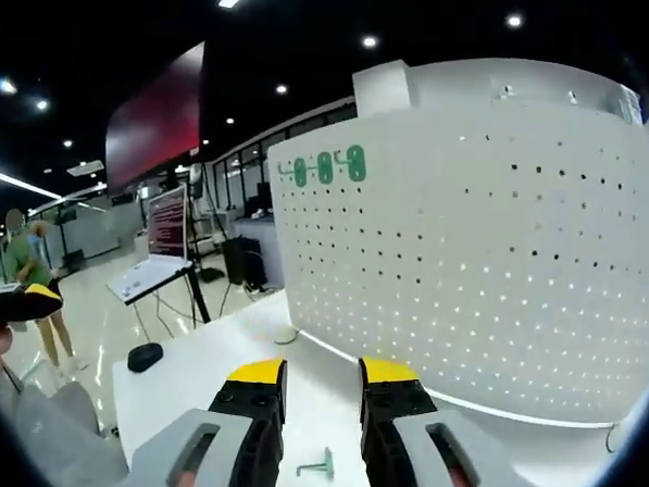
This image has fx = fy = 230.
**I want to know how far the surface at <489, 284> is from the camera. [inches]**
7 in

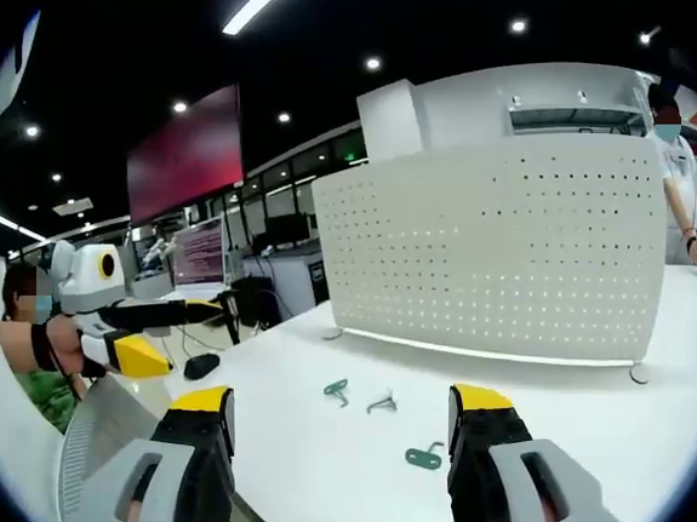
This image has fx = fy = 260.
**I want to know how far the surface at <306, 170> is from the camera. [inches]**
174 in

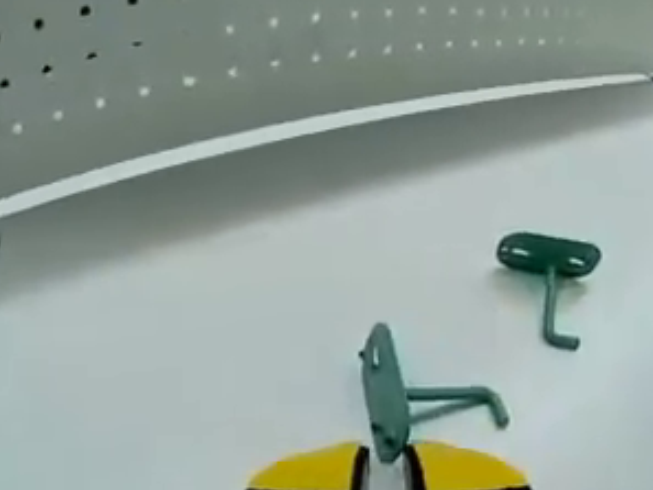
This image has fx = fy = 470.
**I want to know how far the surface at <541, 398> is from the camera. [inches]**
5 in

